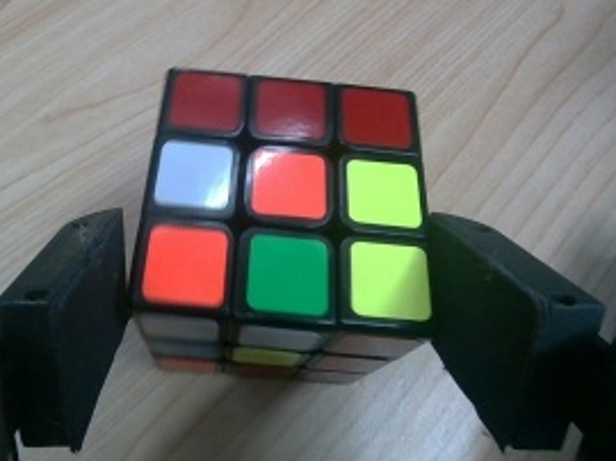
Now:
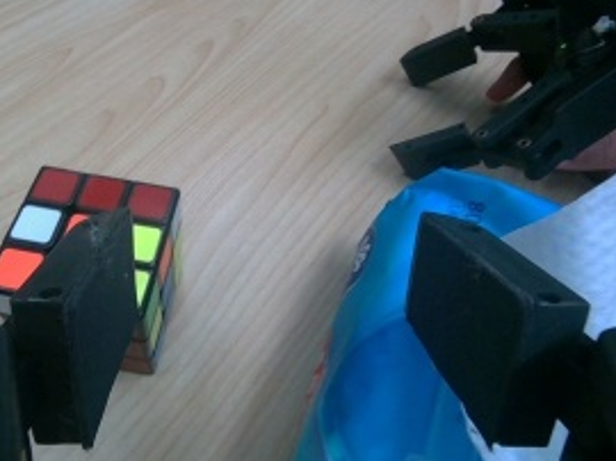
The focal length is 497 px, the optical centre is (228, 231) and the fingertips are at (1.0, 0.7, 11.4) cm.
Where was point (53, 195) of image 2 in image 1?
[206, 117]
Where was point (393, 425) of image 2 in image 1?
out of view
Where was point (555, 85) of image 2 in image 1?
out of view
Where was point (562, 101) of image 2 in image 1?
out of view
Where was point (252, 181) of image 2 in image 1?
[458, 113]
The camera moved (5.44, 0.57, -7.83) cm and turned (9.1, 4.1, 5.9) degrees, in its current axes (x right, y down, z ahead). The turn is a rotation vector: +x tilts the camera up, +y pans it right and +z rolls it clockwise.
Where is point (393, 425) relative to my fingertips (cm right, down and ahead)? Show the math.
Match in image 1: out of view, so can't triangulate
Estimated depth ≈ 13.5 cm
Right of the camera = (x − centre x) × depth ÷ focal length = (393 − 228) × 13.5 ÷ 497 = 4.5 cm
Down from the camera = (y − centre y) × depth ÷ focal length = (425 − 231) × 13.5 ÷ 497 = 5.3 cm
Offset = (right, down, depth) − fingertips = (4.5, 5.3, 13.5) − (1.0, 0.7, 11.4) = (3.5, 4.6, 2.1) cm
Between the fingers? no
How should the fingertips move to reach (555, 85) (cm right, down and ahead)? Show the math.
Match in image 1: out of view, so can't triangulate
Estimated depth ≈ 22.3 cm
Right of the camera = (x − centre x) × depth ÷ focal length = (555 − 228) × 22.3 ÷ 497 = 14.7 cm
Down from the camera = (y − centre y) × depth ÷ focal length = (85 − 231) × 22.3 ÷ 497 = -6.6 cm
Offset = (right, down, depth) − fingertips = (14.7, -6.6, 22.3) − (1.0, 0.7, 11.4) = (13.7, -7.3, 10.9) cm
Between the fingers? no
